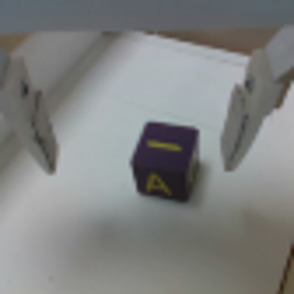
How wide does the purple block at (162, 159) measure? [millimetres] 35 mm
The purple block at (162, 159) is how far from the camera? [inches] 8.6 in
